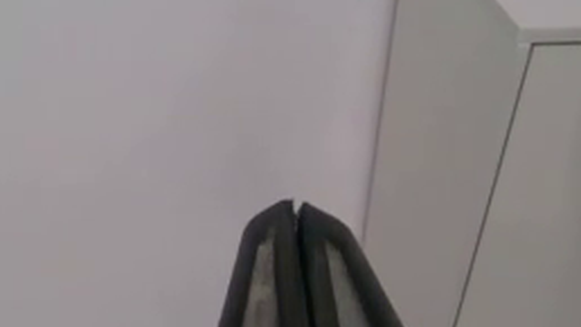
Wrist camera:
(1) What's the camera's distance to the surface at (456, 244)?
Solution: 58.0 centimeters
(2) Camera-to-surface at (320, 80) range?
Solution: 76.9 centimeters
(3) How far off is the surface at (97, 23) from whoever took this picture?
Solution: 70.3 centimeters
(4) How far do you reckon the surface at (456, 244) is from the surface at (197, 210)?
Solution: 35.2 centimeters
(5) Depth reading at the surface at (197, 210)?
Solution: 84.2 centimeters
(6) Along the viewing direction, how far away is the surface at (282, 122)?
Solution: 79.0 centimeters
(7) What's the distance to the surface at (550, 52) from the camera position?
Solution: 45.7 centimeters
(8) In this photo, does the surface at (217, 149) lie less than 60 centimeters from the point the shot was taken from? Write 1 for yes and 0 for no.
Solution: 0
